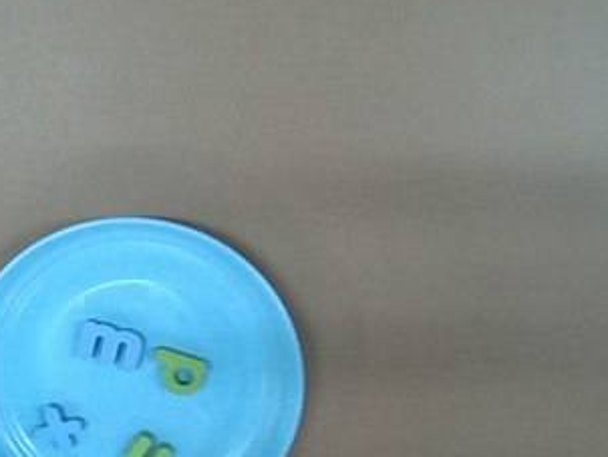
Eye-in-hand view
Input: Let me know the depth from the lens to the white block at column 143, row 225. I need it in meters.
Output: This image doesn't seem to have a white block in it.
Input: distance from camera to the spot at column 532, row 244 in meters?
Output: Close to 0.490 m.
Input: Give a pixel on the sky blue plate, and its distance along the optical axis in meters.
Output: column 238, row 327, 0.466 m
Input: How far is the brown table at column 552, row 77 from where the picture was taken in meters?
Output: It's about 0.479 m away.
